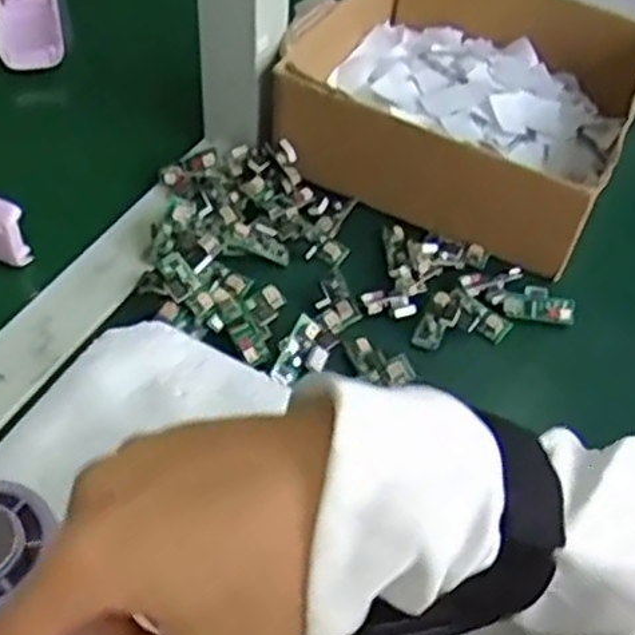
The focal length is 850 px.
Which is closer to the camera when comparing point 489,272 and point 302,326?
point 302,326

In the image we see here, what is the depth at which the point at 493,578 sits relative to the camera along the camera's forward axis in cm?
26.2

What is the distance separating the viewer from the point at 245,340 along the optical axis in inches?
17.61

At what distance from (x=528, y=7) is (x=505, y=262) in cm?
22.2

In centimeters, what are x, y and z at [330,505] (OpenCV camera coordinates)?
(0.4, 5.1, 23.1)

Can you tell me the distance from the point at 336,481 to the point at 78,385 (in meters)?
0.217

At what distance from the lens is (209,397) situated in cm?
41.9

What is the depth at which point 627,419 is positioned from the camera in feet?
1.558

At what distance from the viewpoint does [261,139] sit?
1.765ft

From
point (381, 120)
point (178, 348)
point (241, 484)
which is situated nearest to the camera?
point (241, 484)

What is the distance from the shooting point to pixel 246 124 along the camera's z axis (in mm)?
537

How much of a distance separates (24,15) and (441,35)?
304 millimetres

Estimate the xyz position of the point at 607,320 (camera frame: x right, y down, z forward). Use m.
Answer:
(0.166, 0.001, 0.484)

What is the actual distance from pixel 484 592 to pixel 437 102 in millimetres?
368

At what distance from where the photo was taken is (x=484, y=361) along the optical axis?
18.74 inches

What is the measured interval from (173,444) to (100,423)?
0.152 m

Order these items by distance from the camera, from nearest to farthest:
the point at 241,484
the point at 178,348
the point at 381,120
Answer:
the point at 241,484, the point at 178,348, the point at 381,120

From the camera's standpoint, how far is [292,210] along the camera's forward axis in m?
0.516

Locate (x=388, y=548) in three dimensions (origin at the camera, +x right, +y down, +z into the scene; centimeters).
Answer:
(1.9, 6.3, 23.0)

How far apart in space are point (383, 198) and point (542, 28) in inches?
8.06

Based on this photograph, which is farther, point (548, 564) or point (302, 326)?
point (302, 326)

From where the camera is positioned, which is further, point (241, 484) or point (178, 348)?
point (178, 348)

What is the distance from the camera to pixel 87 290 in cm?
47.1
